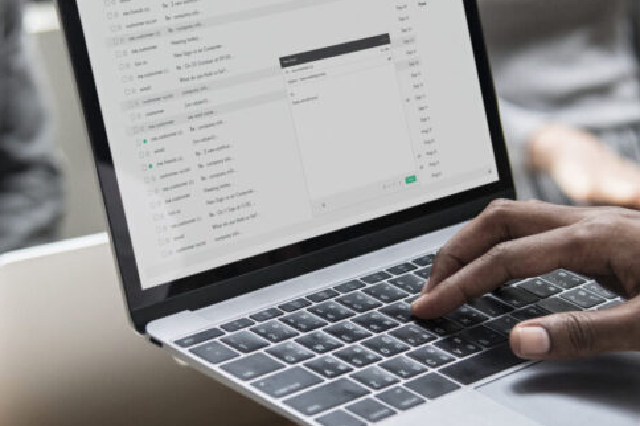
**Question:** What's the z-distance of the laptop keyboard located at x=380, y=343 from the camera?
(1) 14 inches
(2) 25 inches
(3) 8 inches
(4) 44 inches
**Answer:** (4)

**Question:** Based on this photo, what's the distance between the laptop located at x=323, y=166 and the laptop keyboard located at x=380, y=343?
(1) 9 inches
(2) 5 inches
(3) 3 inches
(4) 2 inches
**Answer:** (2)

